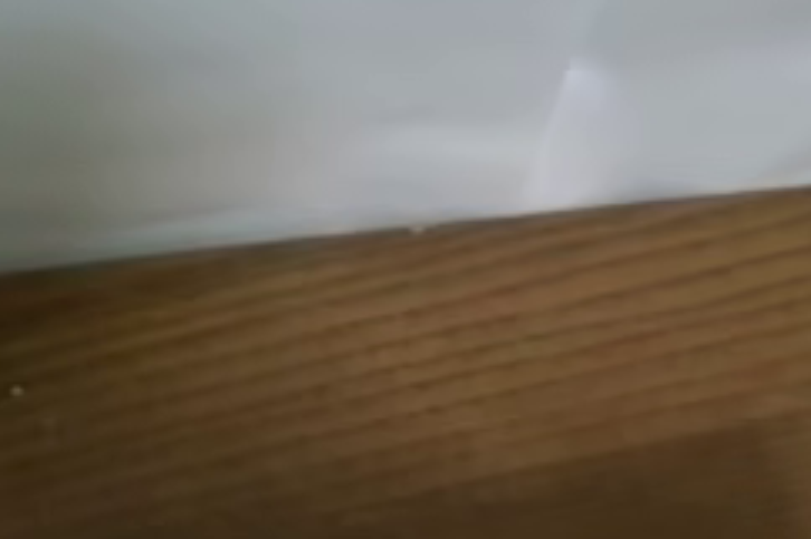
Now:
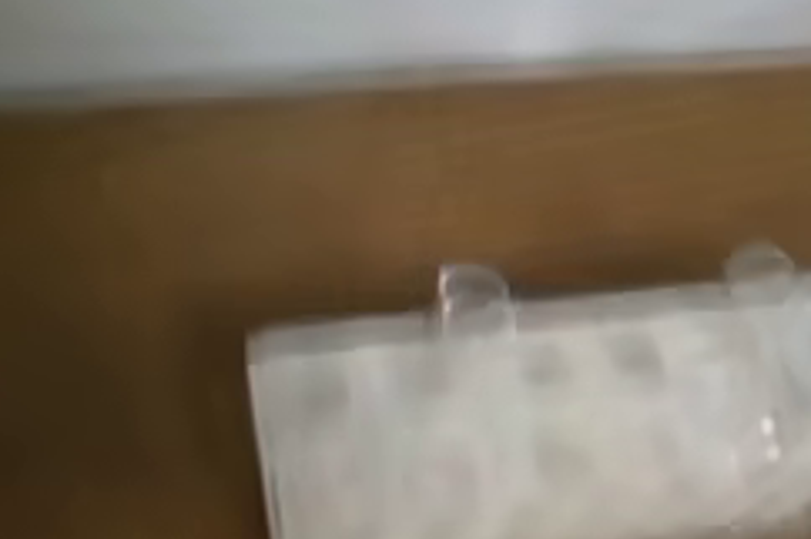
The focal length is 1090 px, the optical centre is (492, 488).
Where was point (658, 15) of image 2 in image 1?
[710, 149]
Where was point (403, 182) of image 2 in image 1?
[381, 369]
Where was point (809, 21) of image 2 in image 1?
out of view
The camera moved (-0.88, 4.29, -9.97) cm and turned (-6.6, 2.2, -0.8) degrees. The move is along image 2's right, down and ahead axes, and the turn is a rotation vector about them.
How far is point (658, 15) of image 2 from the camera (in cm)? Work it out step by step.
Same point in image 1: (710, 149)
Lens distortion: small
Without the rotation = (710, 149) rotated by (6.6, -2.2, 0.8) degrees = (681, 12)
Parallax in x = 681 - 658 = 23 px
Pixels from centre = 681 - 492 = 189 px
Depth = (focal length * move right - pixels from centre * move ahead) / parallax = (1090 * (-0.88) - 189 * (-9.97)) / 23 = (-959.2 - (-1884.33)) / 23 = 925.13 / 23 = 40.2 cm
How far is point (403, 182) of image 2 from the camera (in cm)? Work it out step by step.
Same point in image 1: (381, 369)
Lens distortion: small
Without the rotation = (381, 369) rotated by (6.6, -2.2, 0.8) degrees = (338, 237)
Parallax in x = 338 - 403 = -65 px
Pixels from centre = 338 - 492 = -154 px
Depth = (focal length * move right - pixels from centre * move ahead) / parallax = (1090 * (-0.88) - (-154) * (-9.97)) / (-65) = (-959.2 - 1535.38) / (-65) = -2494.58 / (-65) = 38.4 cm
